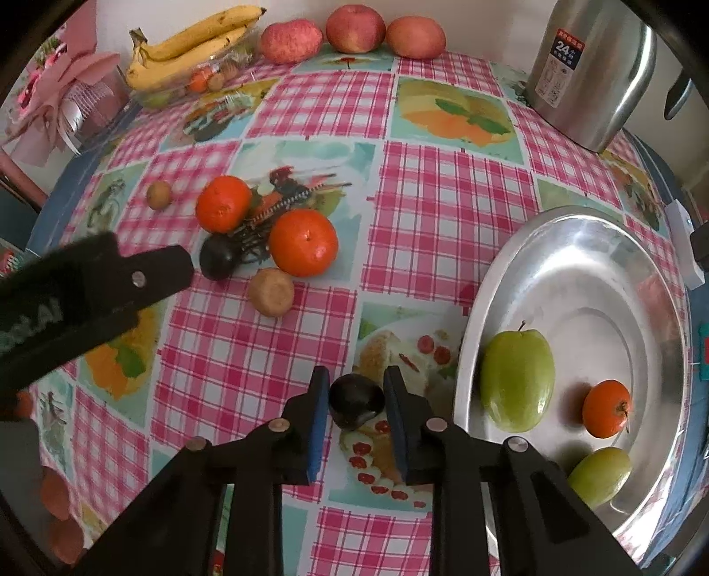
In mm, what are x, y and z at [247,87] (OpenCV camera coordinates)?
(-122, -252, 222)

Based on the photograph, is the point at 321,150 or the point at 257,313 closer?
the point at 257,313

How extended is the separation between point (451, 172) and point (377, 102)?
0.334ft

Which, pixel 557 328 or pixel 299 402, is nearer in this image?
pixel 299 402

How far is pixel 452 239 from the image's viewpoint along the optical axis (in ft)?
0.507

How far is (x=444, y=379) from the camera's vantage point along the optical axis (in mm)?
134

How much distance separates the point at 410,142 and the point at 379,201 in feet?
0.214

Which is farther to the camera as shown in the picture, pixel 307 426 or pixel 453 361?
pixel 453 361

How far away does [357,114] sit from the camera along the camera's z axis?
189 millimetres

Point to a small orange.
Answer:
[606, 407]

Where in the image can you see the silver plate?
[594, 265]

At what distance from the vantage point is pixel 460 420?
9.8cm

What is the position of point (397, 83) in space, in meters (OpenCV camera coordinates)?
(0.044, -0.219, 0.201)

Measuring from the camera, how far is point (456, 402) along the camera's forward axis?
10.1cm

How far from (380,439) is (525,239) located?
12.8 cm

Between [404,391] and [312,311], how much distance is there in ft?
0.235

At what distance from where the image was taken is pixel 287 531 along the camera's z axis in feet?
0.373

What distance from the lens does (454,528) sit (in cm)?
4.0

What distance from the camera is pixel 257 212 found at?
0.558 feet
